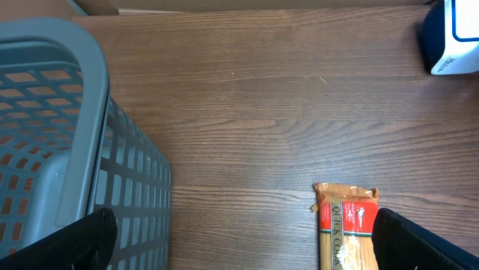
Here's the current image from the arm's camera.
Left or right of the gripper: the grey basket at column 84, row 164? The grey basket at column 84, row 164? left.
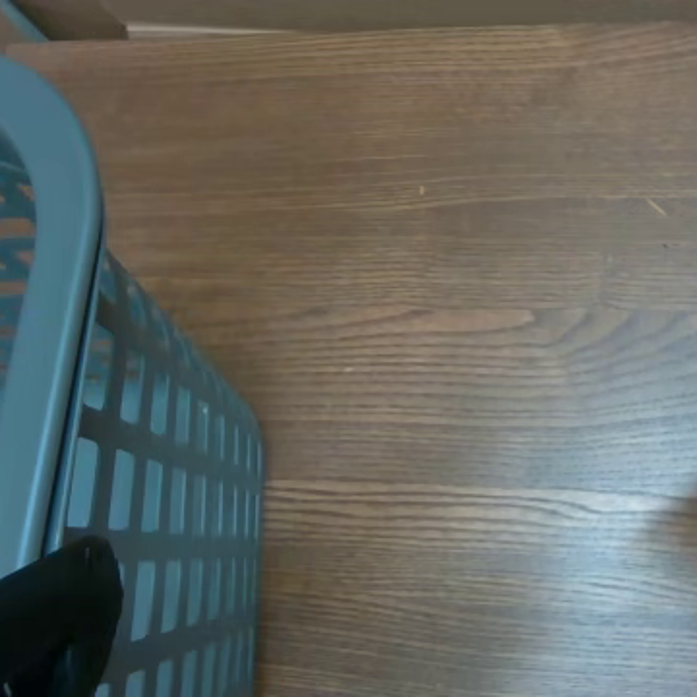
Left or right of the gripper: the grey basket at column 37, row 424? The grey basket at column 37, row 424? left.
